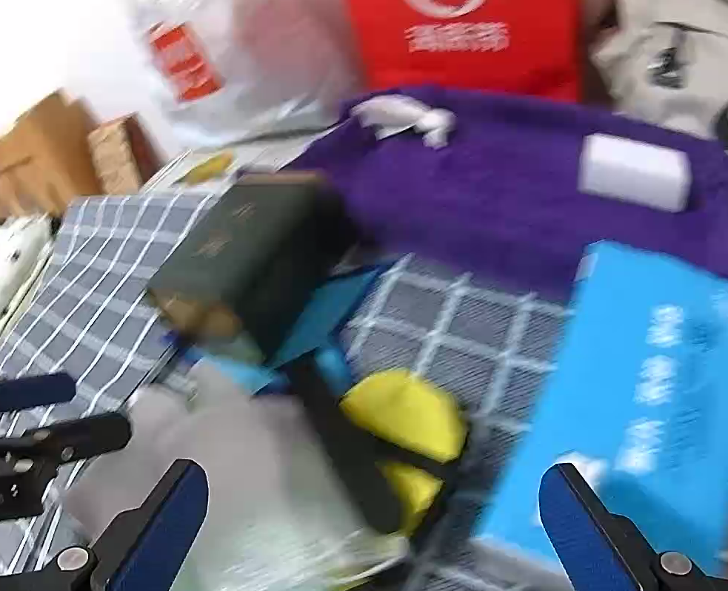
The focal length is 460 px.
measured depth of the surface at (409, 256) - 0.305 m
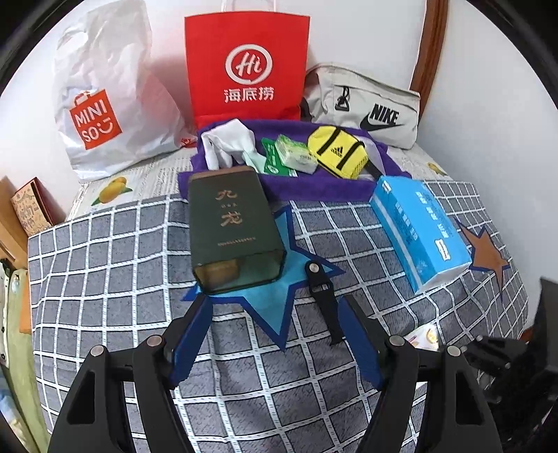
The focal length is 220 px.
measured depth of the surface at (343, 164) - 0.308 m
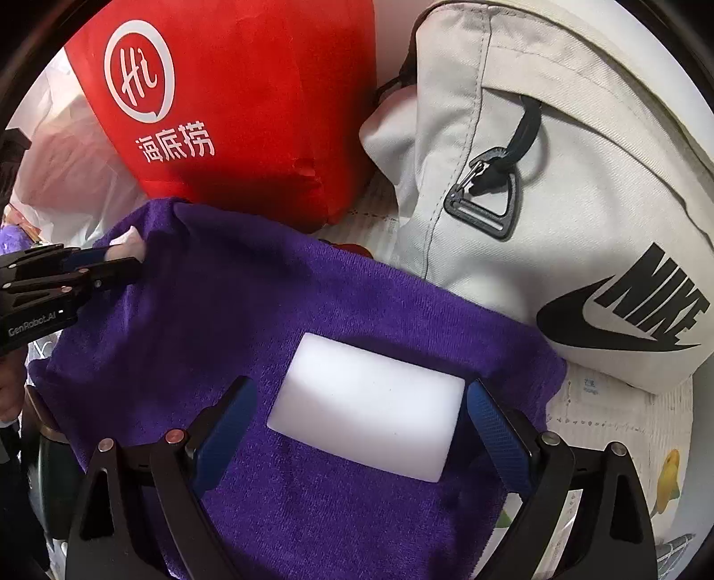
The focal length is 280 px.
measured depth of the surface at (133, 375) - 0.146 m
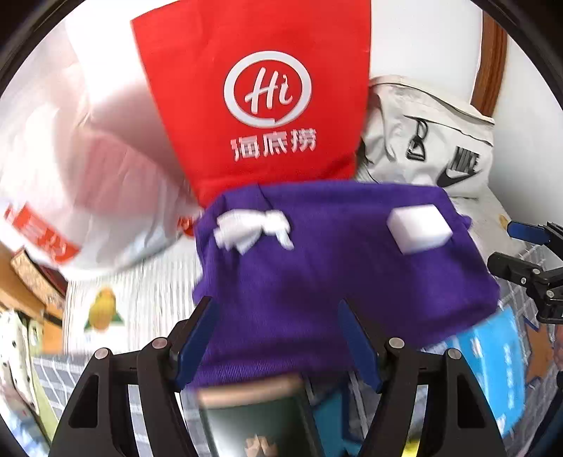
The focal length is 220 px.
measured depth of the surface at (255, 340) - 0.182 m
